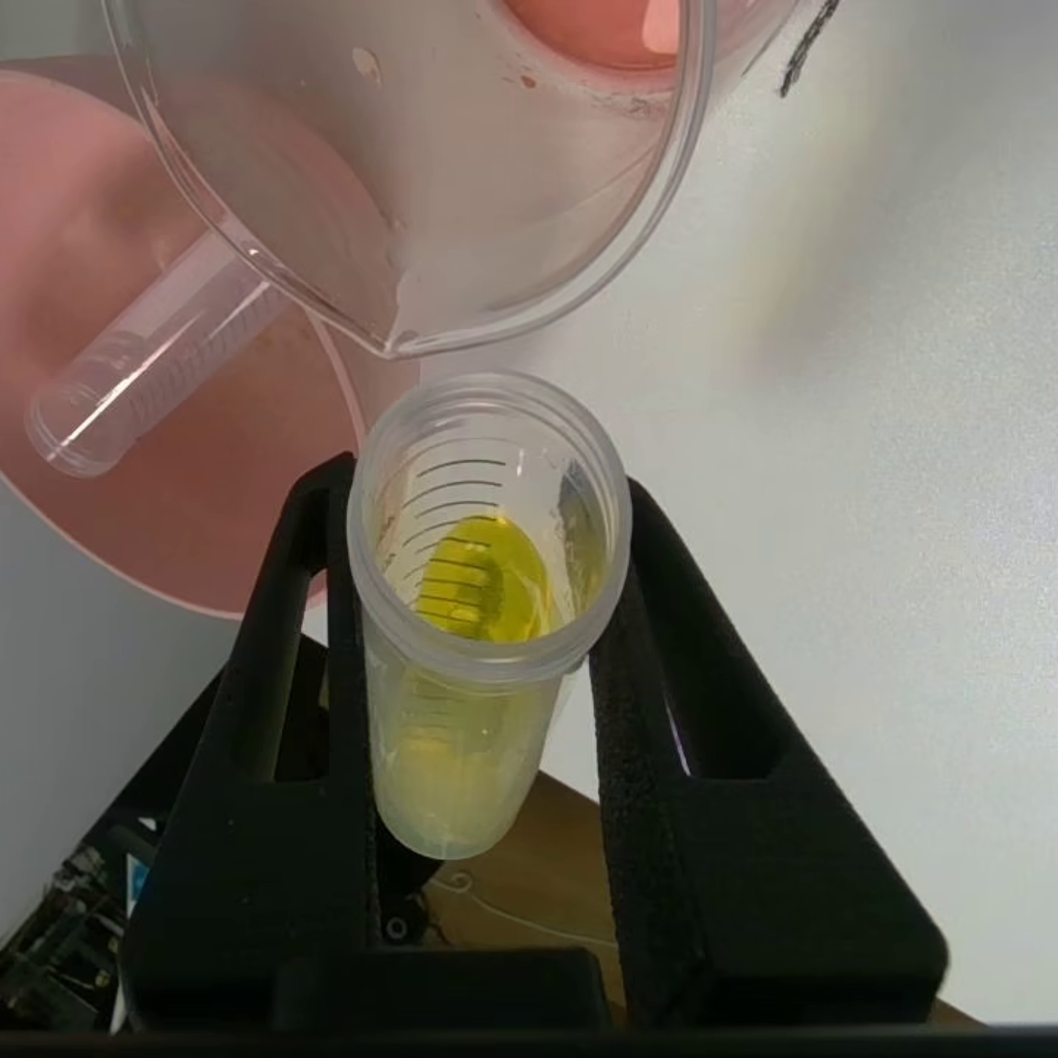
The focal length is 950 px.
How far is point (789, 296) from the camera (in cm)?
21.7
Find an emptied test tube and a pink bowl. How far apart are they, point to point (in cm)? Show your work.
Emptied test tube: at (213, 303), depth ≈ 25.6 cm
Pink bowl: at (37, 222), depth ≈ 26.7 cm
Gap in the image plane ≈ 5.8 cm
Depth gap = 26.7 - 25.6 = 1.1 cm
Straight-line distance = √(gap in the image plane² + depth gap²) = √(5.8² + 1.1²) = 5.9 cm
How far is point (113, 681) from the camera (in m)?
0.655
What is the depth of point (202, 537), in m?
0.288
